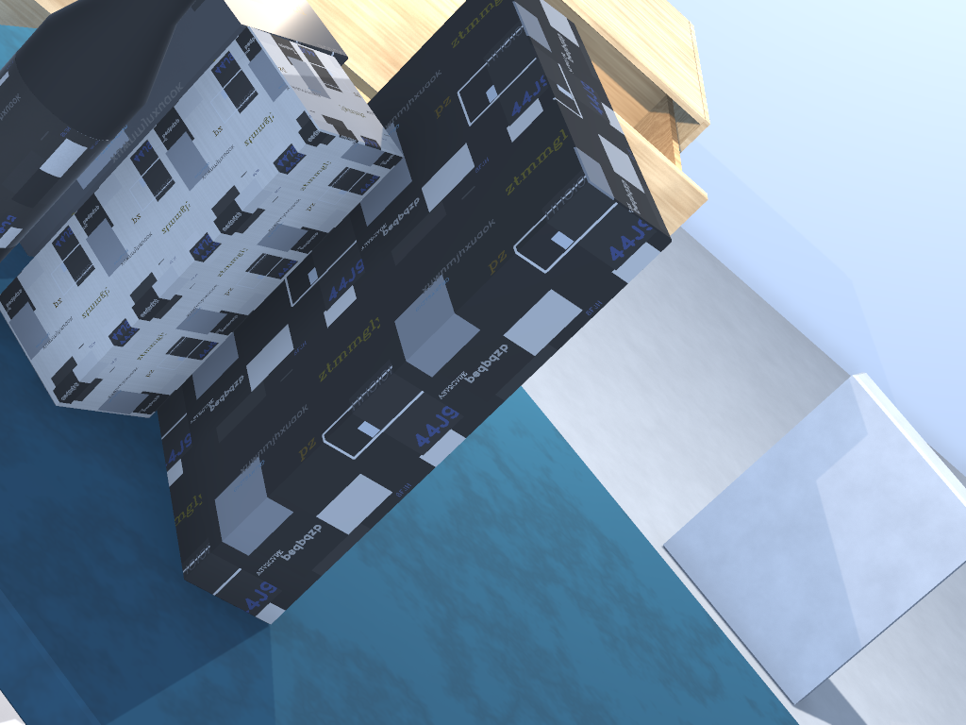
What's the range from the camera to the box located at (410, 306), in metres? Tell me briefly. Roughly 1.14 m.
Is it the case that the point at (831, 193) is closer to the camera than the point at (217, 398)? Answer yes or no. no
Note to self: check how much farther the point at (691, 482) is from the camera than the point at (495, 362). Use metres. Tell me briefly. The gap is 2.55 m.
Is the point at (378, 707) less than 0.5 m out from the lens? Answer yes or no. no
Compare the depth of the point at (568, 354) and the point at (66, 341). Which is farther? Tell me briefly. The more distant is the point at (568, 354).
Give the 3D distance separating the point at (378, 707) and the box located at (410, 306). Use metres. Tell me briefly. I get 0.21 m.
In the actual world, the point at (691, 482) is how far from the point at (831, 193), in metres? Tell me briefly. Roughly 1.08 m in a straight line.
